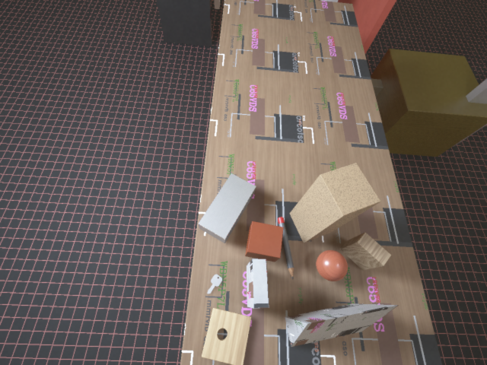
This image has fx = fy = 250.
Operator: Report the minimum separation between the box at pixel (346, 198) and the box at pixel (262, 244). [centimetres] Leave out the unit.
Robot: 5
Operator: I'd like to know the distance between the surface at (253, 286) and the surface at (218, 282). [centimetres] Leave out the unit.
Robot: 13
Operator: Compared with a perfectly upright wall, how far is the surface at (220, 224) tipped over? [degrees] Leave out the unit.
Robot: 90
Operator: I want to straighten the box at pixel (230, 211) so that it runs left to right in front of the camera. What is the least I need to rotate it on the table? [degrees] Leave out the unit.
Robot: 61
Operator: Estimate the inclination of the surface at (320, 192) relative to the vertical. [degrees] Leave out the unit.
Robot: 0
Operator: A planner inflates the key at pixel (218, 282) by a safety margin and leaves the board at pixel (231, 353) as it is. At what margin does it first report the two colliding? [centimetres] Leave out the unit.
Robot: 3
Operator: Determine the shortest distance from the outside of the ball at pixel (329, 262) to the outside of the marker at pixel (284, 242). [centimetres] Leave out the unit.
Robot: 5
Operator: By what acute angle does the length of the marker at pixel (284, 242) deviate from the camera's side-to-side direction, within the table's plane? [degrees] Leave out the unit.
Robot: 82
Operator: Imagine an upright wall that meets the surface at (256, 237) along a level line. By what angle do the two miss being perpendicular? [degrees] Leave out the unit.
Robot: 0
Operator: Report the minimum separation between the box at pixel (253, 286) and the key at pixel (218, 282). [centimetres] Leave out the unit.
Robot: 5
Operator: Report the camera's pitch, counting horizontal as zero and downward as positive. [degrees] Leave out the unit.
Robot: 64
